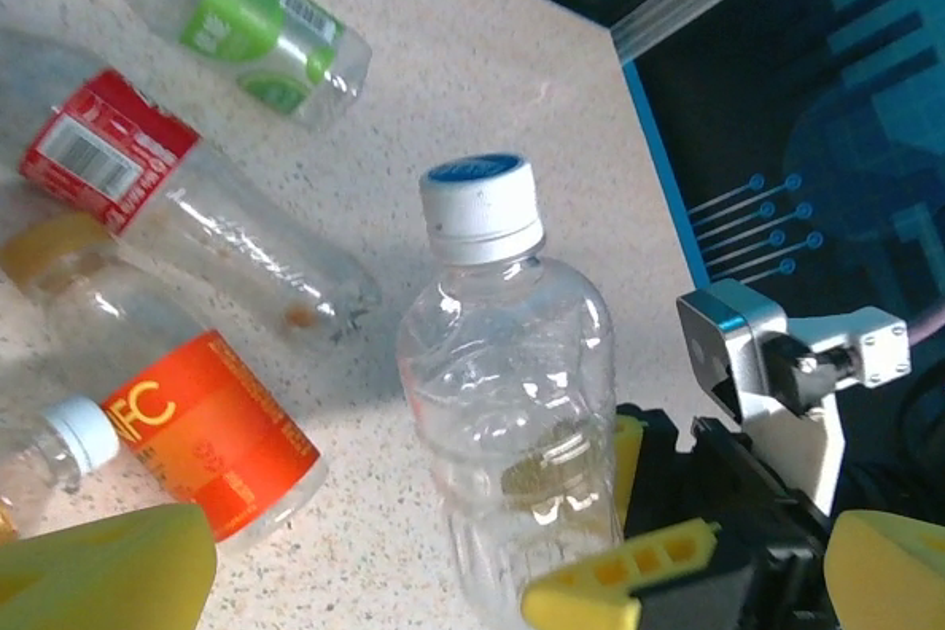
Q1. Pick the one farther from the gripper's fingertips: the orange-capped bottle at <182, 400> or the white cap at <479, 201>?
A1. the orange-capped bottle

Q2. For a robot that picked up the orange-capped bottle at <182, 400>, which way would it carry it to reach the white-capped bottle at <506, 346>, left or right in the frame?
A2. right

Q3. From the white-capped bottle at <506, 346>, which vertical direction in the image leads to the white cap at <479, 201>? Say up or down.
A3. up

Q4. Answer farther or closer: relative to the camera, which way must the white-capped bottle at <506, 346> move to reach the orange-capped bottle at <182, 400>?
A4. farther

